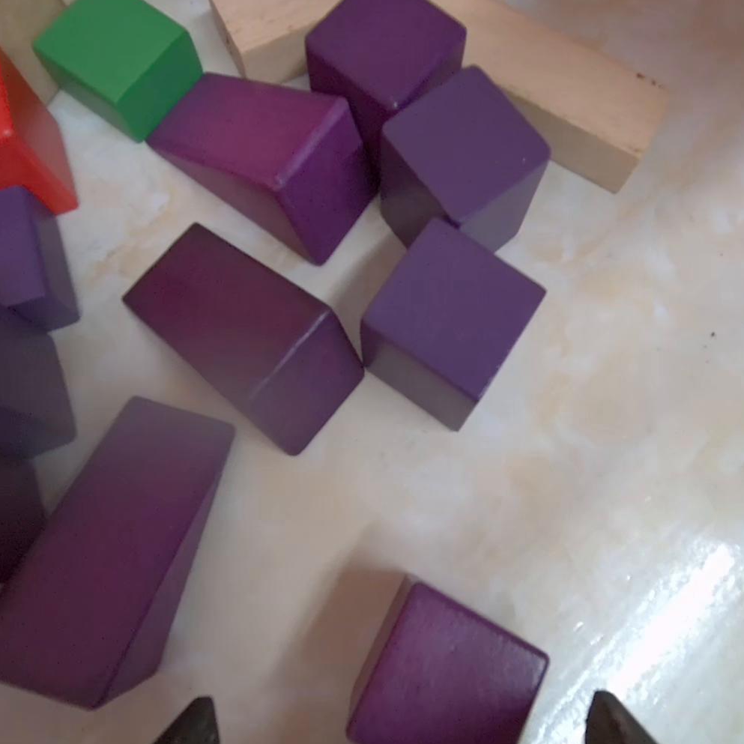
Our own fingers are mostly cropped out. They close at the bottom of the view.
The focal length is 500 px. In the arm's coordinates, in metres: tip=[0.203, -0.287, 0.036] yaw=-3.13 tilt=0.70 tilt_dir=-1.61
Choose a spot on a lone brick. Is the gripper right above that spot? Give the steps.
Lone brick: at (444, 698)
Spot straight below the gripper: (396, 716)
Error right in the picture: about 0.008 m
Error up in the picture: about 0.004 m
Picture right, in the arm's axes = (cos(yaw), sin(yaw)) = (cos(-3.13), sin(-3.13)) = (-1.000, -0.012)
Picture up, in the arm's axes = (-sin(yaw), cos(yaw)) = (0.012, -1.000)
Move = error right * picture right + error up * picture up = 0.008 * (-1.000, -0.012) + 0.004 * (0.012, -1.000) = (-0.008, -0.004) m
Goal = tip + move = (0.203, -0.287) + (-0.008, -0.004) = (0.195, -0.291) m
Length of the move = sqrt((-0.008)^2 + (-0.004)^2) = 0.009 m
Lined up (within 0.02 m)? 0.009 < 0.02, so yes
